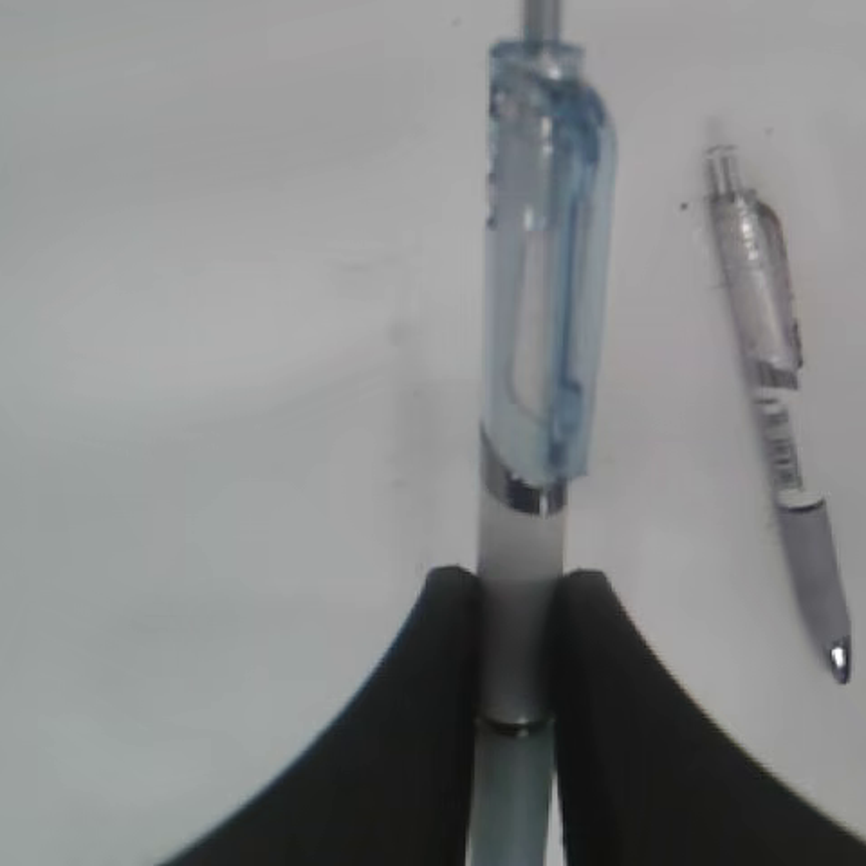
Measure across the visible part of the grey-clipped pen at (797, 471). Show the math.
Physical span ≈ 14.7 cm
Edge pixels: (730, 146), (841, 683)
Span in the image = √((841 - 730)² + (683 - 146)²) = 548 px
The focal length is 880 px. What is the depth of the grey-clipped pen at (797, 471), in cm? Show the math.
Distance from the camera = focal length · physical span / span in the image = 880 · 14.7 / 548 = 23.6 cm
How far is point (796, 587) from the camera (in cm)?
24.3
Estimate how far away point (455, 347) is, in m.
0.222
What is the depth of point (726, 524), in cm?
23.9
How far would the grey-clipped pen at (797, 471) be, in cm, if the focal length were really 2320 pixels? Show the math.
Distance from the camera = focal length · physical span / span in the image = 2320 · 14.7 / 548 = 62.2 cm
